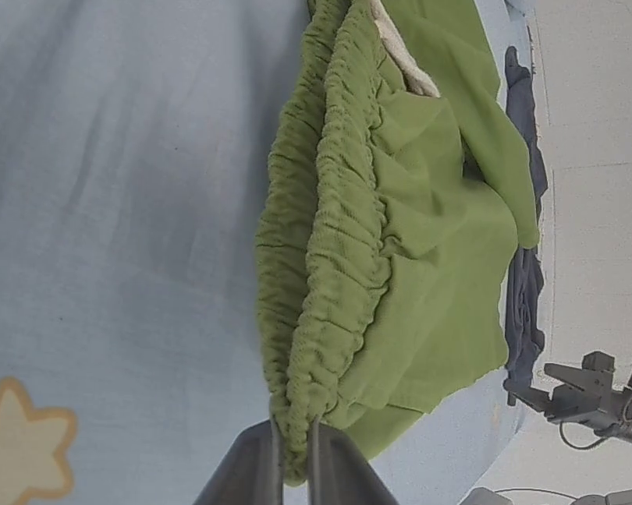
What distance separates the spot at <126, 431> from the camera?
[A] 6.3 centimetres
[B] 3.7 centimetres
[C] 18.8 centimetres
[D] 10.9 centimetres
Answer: [D] 10.9 centimetres
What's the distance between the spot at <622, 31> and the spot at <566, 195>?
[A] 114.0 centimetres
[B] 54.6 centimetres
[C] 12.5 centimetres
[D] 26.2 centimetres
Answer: [B] 54.6 centimetres
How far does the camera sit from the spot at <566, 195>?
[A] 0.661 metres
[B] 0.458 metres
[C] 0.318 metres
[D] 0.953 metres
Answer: [D] 0.953 metres
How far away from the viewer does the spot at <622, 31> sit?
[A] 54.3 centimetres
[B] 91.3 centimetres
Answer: [B] 91.3 centimetres
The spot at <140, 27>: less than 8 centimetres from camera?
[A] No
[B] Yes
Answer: [A] No
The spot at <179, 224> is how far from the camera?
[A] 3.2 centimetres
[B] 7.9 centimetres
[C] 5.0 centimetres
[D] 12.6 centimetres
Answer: [D] 12.6 centimetres
